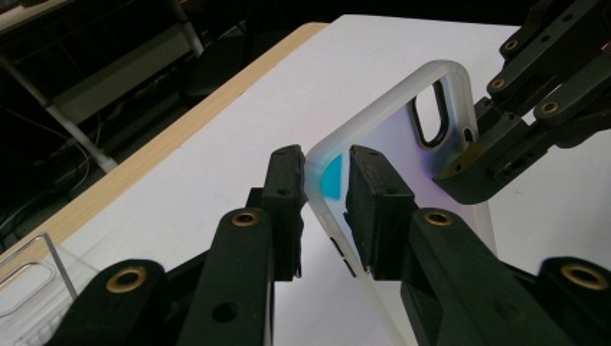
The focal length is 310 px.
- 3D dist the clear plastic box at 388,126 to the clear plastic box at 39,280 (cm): 40
